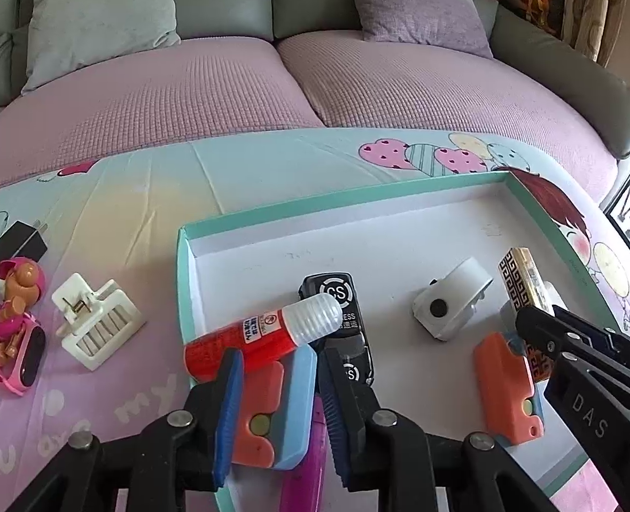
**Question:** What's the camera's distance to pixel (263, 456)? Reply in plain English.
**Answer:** Estimated at 12.3 cm.

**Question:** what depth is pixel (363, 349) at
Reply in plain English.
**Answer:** About 16.3 cm from the camera.

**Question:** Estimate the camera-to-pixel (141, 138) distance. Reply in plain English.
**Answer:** That's 34.1 cm.

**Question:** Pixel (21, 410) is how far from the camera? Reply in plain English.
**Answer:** 13.1 cm from the camera.

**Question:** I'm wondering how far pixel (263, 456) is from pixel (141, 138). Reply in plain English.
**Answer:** Estimated: 36.9 cm.

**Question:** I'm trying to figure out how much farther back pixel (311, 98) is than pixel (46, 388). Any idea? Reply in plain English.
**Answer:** Pixel (311, 98) sits 33.0 cm further back.

